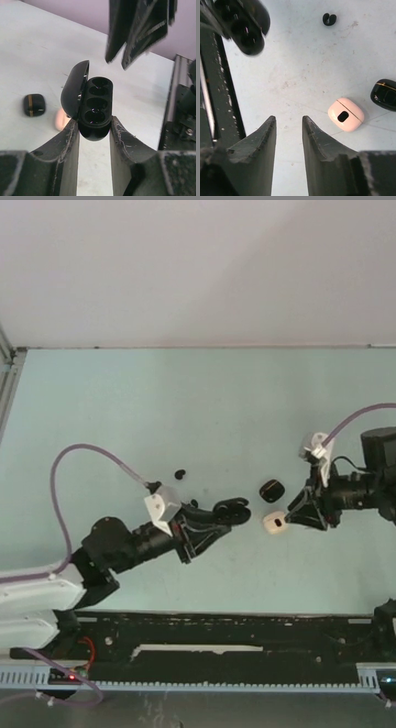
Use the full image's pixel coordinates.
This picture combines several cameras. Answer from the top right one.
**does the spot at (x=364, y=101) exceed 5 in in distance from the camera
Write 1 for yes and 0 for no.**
1

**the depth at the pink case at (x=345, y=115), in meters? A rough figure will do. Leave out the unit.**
0.28

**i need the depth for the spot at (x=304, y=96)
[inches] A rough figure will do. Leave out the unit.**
13

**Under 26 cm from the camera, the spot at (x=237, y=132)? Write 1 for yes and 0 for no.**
0

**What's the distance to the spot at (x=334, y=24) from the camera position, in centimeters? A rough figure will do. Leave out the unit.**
34

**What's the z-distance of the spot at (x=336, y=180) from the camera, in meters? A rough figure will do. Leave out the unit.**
0.05

